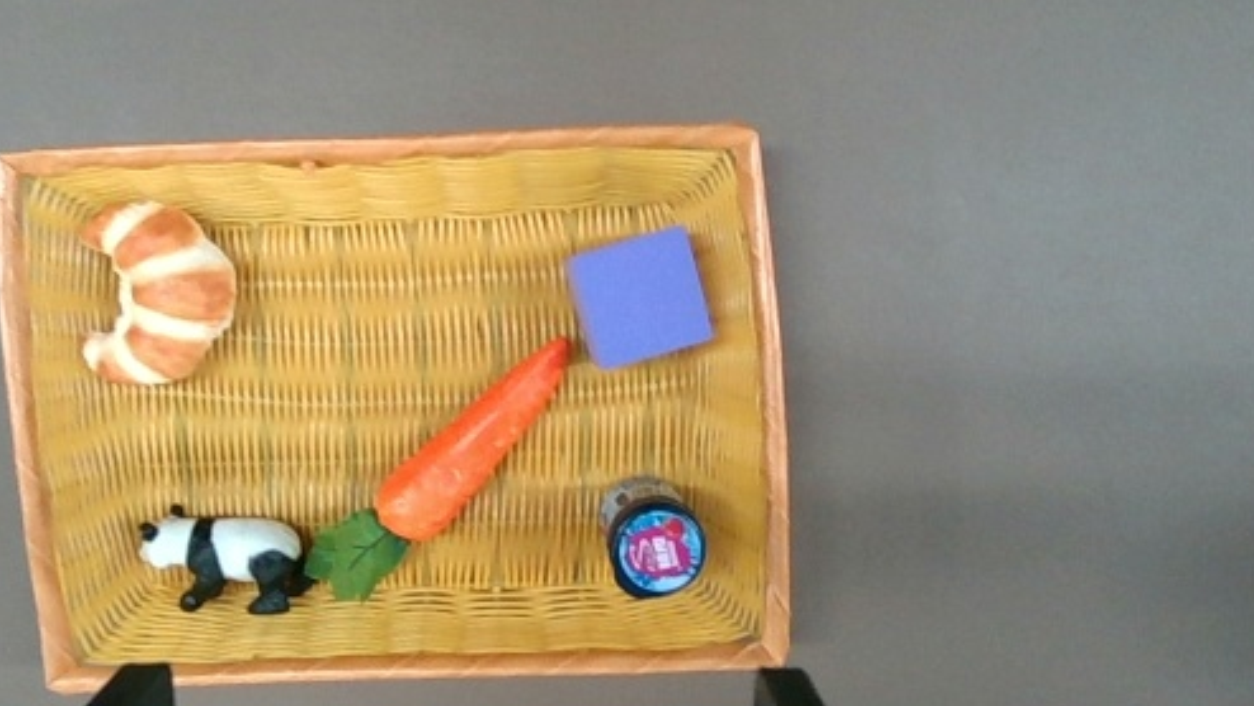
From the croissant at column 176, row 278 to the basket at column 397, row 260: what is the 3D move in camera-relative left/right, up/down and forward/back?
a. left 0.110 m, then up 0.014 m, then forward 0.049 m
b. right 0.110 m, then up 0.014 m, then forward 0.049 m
b.
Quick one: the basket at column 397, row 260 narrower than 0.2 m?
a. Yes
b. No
b.
